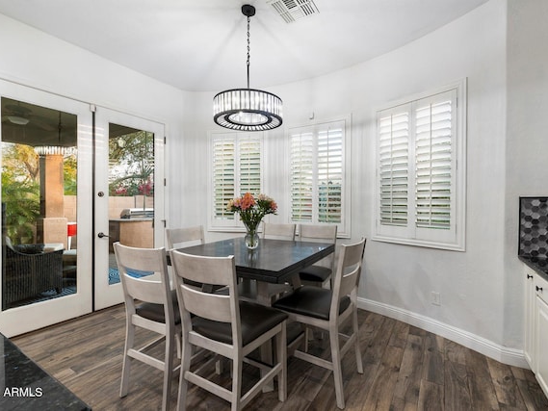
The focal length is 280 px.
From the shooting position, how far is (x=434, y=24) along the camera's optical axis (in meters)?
2.65

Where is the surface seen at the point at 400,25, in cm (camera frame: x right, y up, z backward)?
(121, 173, -268)

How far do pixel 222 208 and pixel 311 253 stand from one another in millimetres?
2383

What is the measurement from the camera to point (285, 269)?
71.7 inches

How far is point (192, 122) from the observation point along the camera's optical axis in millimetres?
4426

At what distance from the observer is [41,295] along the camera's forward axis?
2961 millimetres

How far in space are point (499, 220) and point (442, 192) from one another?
525 millimetres

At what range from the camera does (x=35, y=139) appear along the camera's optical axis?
9.50 feet

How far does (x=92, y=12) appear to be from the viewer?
8.63ft

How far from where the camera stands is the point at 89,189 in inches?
130

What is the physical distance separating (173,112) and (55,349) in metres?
3.20

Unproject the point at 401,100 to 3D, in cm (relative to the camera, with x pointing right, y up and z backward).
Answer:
(135, 111, -296)

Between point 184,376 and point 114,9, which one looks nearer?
point 184,376

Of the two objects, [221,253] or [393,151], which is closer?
[221,253]

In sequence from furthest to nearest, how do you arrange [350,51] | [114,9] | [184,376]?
[350,51] > [114,9] > [184,376]

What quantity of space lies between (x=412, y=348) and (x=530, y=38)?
2.69 m

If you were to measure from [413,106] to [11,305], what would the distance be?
4402 mm

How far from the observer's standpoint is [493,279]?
2.33m

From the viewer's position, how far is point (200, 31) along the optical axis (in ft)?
9.40

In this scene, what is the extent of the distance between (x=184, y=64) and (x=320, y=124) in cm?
186

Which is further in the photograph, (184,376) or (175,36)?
(175,36)

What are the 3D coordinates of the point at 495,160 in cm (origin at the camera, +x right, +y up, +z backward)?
(183, 37, -229)

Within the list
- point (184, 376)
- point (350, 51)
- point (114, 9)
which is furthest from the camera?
point (350, 51)
